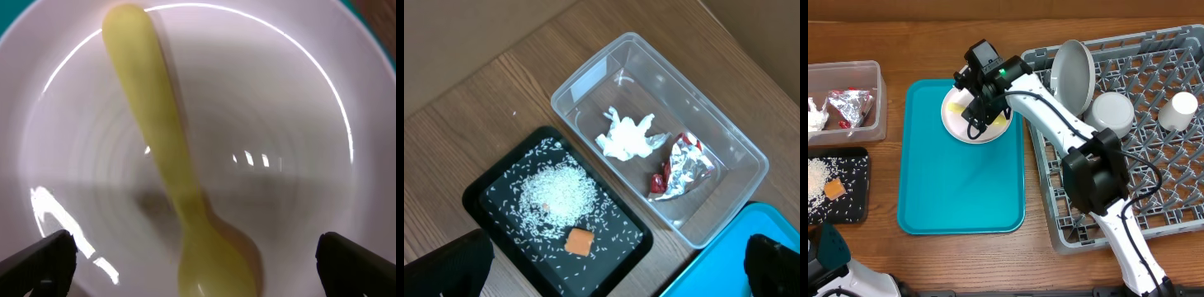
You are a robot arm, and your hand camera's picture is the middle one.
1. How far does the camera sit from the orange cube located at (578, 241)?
Roughly 43.5 cm
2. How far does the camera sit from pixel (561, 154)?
Roughly 48.4 cm
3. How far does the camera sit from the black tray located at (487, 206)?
Roughly 46.1 cm
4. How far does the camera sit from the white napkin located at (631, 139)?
Roughly 45.6 cm
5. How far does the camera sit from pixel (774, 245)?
Roughly 7.8 cm
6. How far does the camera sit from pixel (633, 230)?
Roughly 46.3 cm
